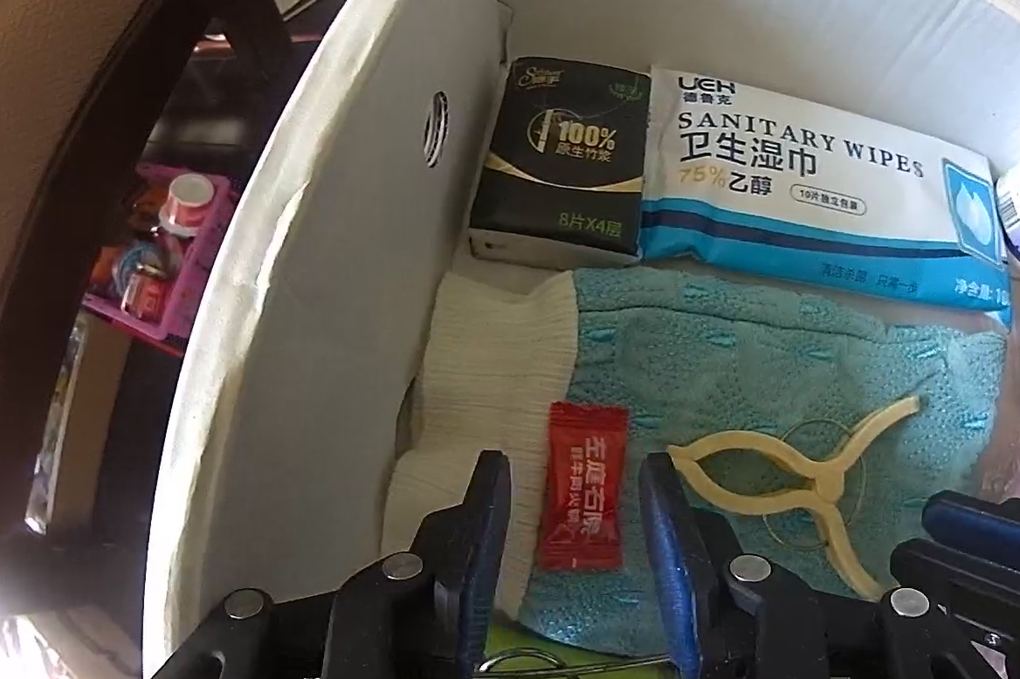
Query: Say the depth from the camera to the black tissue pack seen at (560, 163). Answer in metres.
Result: The camera is 0.164 m from the black tissue pack seen at (560, 163).
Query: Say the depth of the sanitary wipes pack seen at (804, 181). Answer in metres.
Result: The camera is 0.170 m from the sanitary wipes pack seen at (804, 181).
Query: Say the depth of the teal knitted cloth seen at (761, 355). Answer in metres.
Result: The camera is 0.165 m from the teal knitted cloth seen at (761, 355).
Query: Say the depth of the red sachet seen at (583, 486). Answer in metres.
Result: The camera is 0.148 m from the red sachet seen at (583, 486).
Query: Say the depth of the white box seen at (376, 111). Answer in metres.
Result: The camera is 0.097 m from the white box seen at (376, 111).
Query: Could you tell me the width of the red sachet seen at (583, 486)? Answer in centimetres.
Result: About 2.1 cm across.
